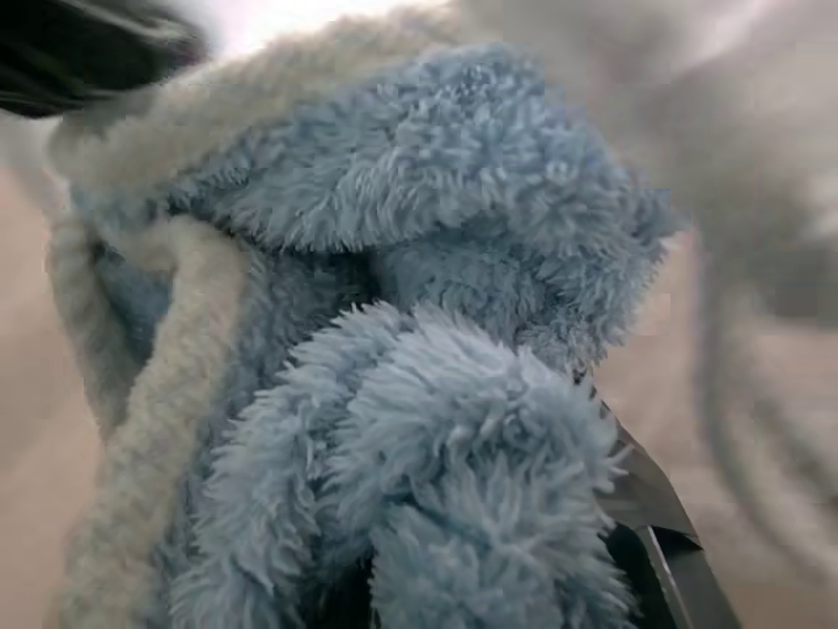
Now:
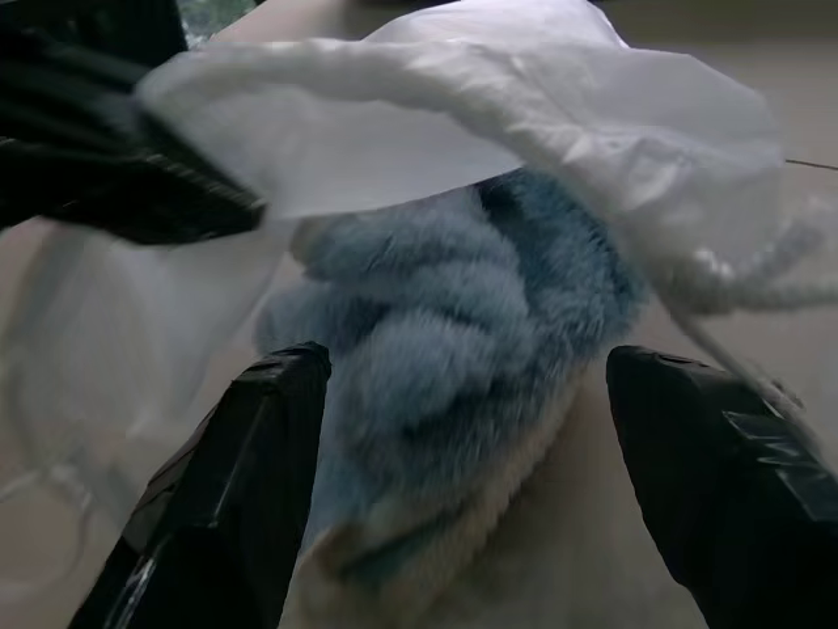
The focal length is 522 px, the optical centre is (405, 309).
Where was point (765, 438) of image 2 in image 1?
on the gripper
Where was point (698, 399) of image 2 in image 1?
on the gripper
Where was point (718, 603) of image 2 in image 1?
on the gripper
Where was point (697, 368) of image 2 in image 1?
on the gripper
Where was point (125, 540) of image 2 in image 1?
on the gripper
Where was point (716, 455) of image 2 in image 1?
on the gripper
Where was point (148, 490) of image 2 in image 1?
on the gripper
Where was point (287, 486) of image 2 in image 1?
on the gripper
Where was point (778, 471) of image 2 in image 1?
on the gripper
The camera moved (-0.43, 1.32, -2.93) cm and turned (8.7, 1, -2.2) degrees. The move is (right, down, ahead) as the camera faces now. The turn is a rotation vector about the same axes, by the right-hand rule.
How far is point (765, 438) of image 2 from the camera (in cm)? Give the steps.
Same point in image 1: it moves with the camera, so can't triangulate
Estimated depth ≈ 6.2 cm
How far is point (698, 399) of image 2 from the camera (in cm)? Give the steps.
Same point in image 1: it moves with the camera, so can't triangulate
Estimated depth ≈ 7.1 cm
